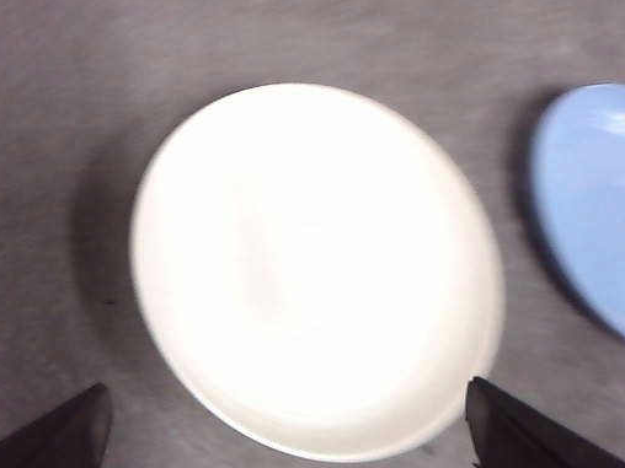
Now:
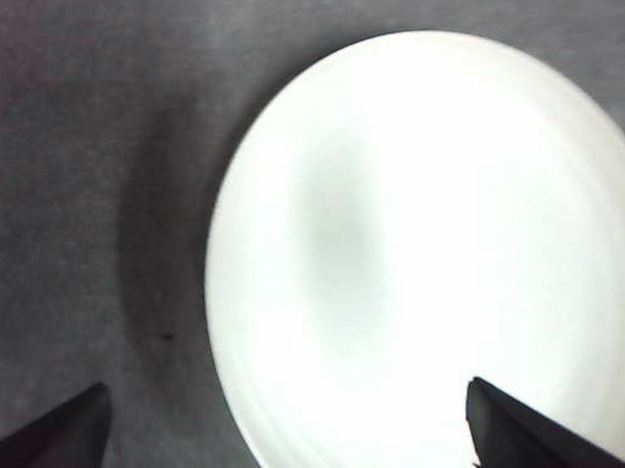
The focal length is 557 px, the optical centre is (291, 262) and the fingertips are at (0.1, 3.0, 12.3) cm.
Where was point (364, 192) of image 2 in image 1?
[253, 197]
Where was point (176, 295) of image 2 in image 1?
[115, 272]
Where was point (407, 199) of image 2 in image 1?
[287, 201]
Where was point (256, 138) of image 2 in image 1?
[165, 159]
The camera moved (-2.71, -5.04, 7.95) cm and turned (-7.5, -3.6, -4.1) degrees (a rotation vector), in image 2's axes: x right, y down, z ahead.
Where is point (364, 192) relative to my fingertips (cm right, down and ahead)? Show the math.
In image 1: (253, 197)
Lens distortion: small
Corrected for the turn = (253, 197) rotated by (7.5, 3.6, 4.1) degrees = (295, 120)
Parallax in y = 120 − 192 = -72 px
Pixels from centre = 120 − 262 = -142 px
Depth = (focal length × move down − pixels from centre × move ahead) ÷ parallax = (557 × (-5.04) − (-142) × 7.95) ÷ (-72) = (-2807.28 − (-1128.9)) ÷ (-72) = -1678.38 ÷ (-72) = 23.3 cm
Right of the camera = (x − centre x) × depth ÷ focal length = (364 − 291) × 23.3 ÷ 557 = 3.1 cm
Down from the camera = (y − centre y) × depth ÷ focal length = (192 − 262) × 23.3 ÷ 557 = -2.9 cm
From the fingertips = (right, down, depth) − fingertips = (3.1, -2.9, 23.3) − (0.1, 3.0, 12.3) = (3.0, -5.9, 11.0) cm
If I closed now, would that point be between the fingertips? no
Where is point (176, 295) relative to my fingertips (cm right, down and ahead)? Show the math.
In image 1: (115, 272)
Lens distortion: small
Corrected for the turn = (115, 272) rotated by (7.5, 3.6, 4.1) degrees = (154, 188)
Parallax in y = 188 − 295 = -107 px
Pixels from centre = 188 − 262 = -74 px
Depth = (focal length × move down − pixels from centre × move ahead) ÷ parallax = (557 × (-5.04) − (-74) × 7.95) ÷ (-107) = (-2807.28 − (-588.3)) ÷ (-107) = -2218.98 ÷ (-107) = 20.7 cm
Right of the camera = (x − centre x) × depth ÷ focal length = (176 − 291) × 20.7 ÷ 557 = -4.3 cm
Down from the camera = (y − centre y) × depth ÷ focal length = (295 − 262) × 20.7 ÷ 557 = 1.2 cm
From the fingertips = (right, down, depth) − fingertips = (-4.3, 1.2, 20.7) − (0.1, 3.0, 12.3) = (-4.4, -1.8, 8.4) cm
If I closed now, would that point be between the fingertips? no
